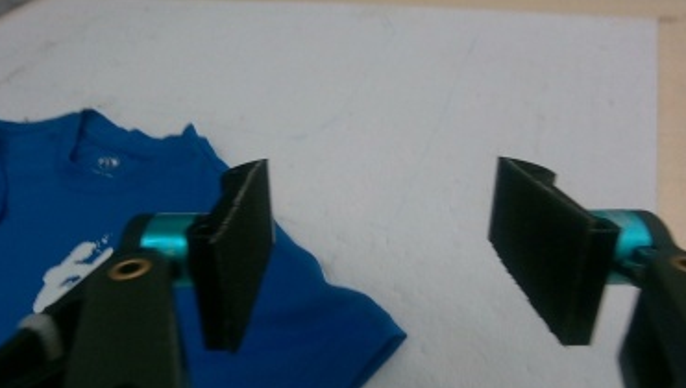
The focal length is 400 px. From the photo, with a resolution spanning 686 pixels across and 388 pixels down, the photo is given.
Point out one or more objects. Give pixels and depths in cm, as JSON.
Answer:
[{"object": "blue T-shirt", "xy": [63, 211], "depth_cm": 27.2}, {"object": "white sheet", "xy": [413, 89], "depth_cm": 30.0}]

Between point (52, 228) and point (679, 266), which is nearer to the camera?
point (679, 266)

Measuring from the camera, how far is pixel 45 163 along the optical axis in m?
0.314

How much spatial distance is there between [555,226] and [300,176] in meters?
0.194

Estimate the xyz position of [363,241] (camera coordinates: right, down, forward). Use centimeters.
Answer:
(1.1, 2.6, 21.9)

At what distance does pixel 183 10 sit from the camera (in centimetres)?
48.4

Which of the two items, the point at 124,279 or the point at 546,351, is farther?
the point at 546,351

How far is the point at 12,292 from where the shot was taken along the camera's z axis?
23.2cm

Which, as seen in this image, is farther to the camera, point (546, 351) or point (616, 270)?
point (546, 351)

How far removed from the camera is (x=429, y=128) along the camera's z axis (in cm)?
26.8

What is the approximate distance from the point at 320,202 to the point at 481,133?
0.112 metres

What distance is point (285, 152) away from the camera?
278 millimetres

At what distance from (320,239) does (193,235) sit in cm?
15.3

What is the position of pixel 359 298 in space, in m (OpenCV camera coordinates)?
(0.008, 0.050, 0.192)

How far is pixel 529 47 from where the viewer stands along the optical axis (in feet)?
1.015

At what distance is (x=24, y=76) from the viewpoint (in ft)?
1.442

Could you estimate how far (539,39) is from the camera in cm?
31.4

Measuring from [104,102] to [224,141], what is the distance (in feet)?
0.513
